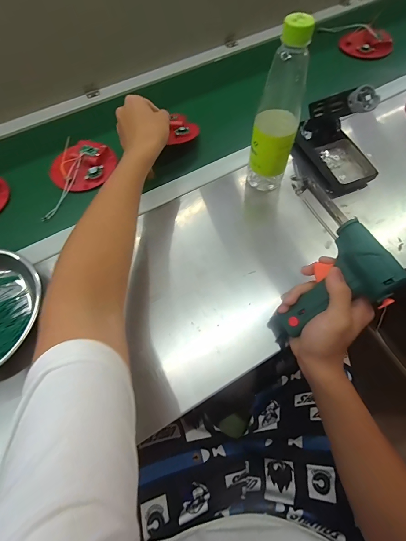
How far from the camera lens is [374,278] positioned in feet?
0.93

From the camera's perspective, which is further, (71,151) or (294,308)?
(71,151)

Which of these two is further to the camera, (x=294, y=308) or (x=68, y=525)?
(x=294, y=308)

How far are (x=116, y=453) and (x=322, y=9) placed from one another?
3.938ft

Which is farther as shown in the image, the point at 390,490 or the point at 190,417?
the point at 190,417

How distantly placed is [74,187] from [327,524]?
2.108 feet

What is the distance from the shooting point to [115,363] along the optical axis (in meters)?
0.22

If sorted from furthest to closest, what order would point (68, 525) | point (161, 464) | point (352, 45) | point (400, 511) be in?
point (352, 45)
point (161, 464)
point (400, 511)
point (68, 525)

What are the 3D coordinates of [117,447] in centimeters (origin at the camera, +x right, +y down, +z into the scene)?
(-5.3, 11.0, 17.5)

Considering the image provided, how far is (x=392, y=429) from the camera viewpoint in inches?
35.00

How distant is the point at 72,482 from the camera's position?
146mm

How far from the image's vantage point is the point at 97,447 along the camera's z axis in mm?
164

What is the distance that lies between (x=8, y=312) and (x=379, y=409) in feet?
3.47

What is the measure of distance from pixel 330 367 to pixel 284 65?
35.8 centimetres

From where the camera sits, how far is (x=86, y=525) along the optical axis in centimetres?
13.5

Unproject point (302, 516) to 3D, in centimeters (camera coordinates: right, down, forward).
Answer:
(13.2, 32.3, 37.5)

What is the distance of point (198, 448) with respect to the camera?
452mm

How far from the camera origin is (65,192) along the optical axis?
1.625 ft

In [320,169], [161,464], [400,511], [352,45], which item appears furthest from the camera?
[352,45]

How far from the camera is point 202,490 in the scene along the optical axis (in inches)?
16.11

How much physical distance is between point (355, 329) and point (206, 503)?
32.1cm

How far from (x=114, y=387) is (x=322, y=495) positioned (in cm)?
38.1

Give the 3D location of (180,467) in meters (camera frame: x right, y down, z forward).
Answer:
(-0.034, 0.299, 0.430)
